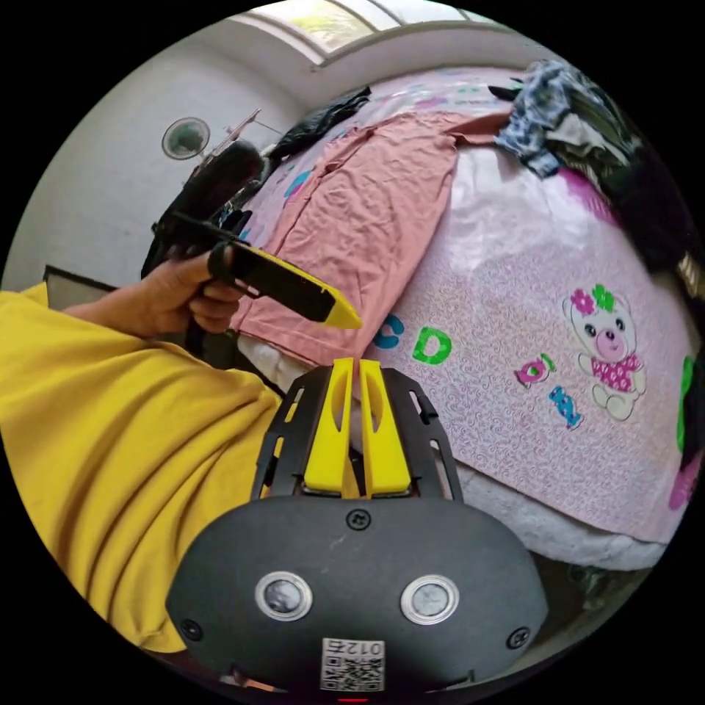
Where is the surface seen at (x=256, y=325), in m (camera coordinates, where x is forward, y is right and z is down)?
(0.328, -0.164, -0.058)

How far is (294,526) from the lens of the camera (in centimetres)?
4.1

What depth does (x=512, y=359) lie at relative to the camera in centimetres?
14.1

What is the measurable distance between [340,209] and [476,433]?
0.37m

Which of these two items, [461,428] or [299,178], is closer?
[461,428]

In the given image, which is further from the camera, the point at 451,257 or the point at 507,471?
the point at 451,257

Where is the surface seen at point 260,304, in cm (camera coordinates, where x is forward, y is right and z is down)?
(33.8, -16.4, -9.8)

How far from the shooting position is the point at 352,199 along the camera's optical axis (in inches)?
11.22

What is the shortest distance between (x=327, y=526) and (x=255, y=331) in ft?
1.12

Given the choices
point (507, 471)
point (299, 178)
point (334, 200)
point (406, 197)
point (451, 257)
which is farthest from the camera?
point (299, 178)

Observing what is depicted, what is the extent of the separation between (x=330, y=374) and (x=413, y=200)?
27.3cm

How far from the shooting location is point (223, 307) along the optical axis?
15.6 cm

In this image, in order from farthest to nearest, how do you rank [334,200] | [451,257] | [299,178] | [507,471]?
[299,178] > [334,200] > [451,257] > [507,471]

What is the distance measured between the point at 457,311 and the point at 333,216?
26.7cm

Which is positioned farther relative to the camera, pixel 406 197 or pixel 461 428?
pixel 406 197

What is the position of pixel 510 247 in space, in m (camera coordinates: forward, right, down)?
(0.156, 0.163, -0.115)

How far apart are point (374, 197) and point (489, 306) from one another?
0.24 meters

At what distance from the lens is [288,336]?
0.924ft

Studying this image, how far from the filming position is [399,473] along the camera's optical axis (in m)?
0.06

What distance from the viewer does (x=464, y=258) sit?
0.593 feet

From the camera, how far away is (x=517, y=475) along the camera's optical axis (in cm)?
11.8

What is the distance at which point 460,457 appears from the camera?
0.15 m

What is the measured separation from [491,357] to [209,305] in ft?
0.80
